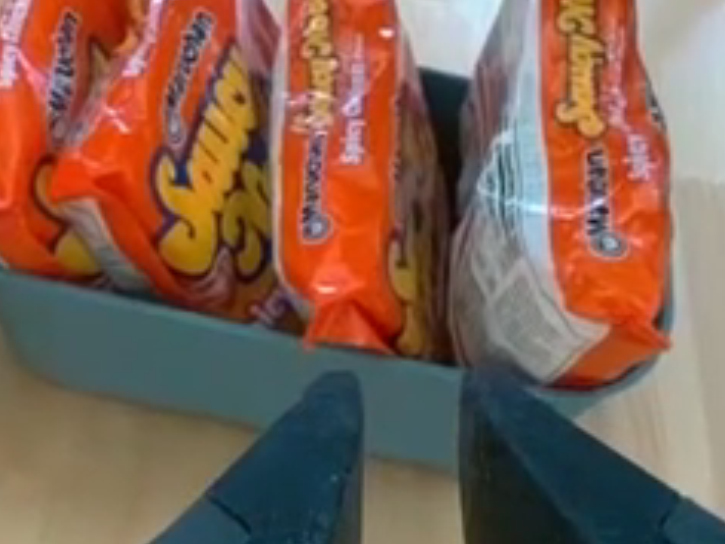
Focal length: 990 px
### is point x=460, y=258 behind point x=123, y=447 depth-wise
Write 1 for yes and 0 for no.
0

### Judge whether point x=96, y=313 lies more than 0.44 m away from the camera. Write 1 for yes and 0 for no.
0

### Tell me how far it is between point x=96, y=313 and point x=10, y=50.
0.071 m

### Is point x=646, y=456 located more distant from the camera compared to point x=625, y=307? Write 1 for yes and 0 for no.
1

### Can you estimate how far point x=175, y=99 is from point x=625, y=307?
0.122 m

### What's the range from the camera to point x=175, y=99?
0.251 m

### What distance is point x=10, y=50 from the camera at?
0.249 m

